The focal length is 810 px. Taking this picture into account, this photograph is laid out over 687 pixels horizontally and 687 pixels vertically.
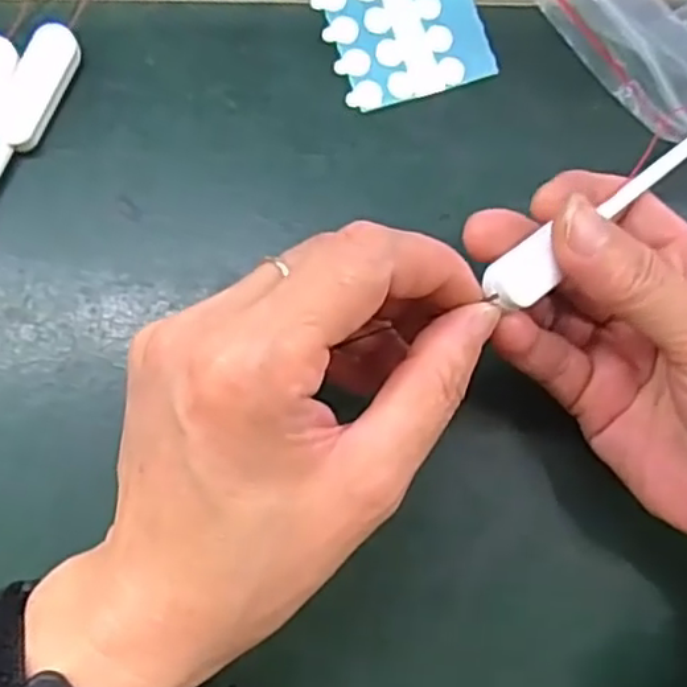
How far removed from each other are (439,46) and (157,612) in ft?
0.755

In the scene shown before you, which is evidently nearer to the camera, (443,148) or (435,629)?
(435,629)

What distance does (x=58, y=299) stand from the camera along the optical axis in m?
0.293

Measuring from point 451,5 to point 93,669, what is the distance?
0.863 feet

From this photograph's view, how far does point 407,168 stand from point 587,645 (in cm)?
18.7

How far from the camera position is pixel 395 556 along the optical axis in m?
0.281

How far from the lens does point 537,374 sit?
0.829 feet

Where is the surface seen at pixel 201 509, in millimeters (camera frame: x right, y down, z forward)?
(-33, 39, 191)

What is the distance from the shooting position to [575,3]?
0.271m

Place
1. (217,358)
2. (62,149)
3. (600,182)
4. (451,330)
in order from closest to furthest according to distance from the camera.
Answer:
(217,358) → (451,330) → (600,182) → (62,149)

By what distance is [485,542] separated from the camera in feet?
0.921

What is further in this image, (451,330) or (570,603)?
(570,603)

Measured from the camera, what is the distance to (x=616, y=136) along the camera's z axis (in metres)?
0.310

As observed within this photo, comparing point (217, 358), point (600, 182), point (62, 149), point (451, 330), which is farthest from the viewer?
point (62, 149)

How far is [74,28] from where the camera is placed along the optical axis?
30.9 cm

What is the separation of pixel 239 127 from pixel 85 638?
188 mm

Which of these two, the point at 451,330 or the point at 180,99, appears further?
the point at 180,99

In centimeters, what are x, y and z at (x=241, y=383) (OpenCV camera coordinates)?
(-2.2, 0.9, 18.2)

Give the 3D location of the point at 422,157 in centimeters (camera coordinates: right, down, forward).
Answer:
(3.0, -6.9, 31.1)

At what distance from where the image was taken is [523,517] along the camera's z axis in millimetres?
280

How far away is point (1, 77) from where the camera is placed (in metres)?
0.298

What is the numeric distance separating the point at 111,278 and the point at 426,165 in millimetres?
121

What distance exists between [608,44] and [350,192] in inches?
3.97
